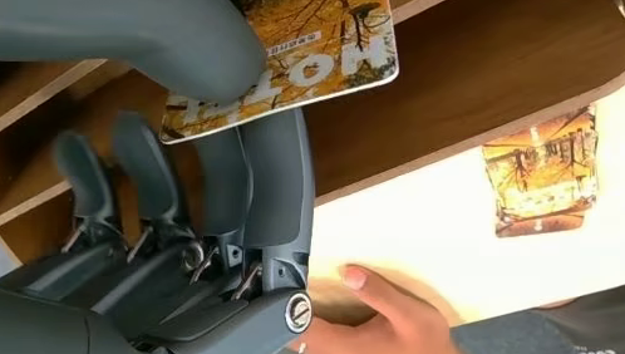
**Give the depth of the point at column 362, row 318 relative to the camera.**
47.6 cm

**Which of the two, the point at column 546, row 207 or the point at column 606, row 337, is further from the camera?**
the point at column 606, row 337

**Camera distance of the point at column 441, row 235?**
39.4 cm

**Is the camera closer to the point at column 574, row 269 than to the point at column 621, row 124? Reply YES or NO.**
NO

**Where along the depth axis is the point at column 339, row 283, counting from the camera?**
44.0 cm

